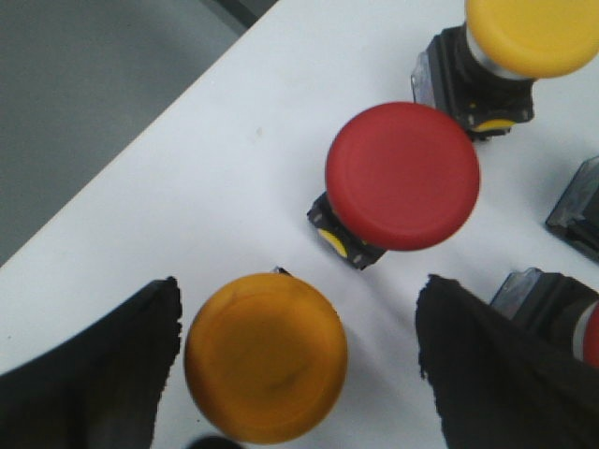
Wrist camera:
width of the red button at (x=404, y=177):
4 cm
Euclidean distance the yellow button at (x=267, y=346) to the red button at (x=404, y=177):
5 cm
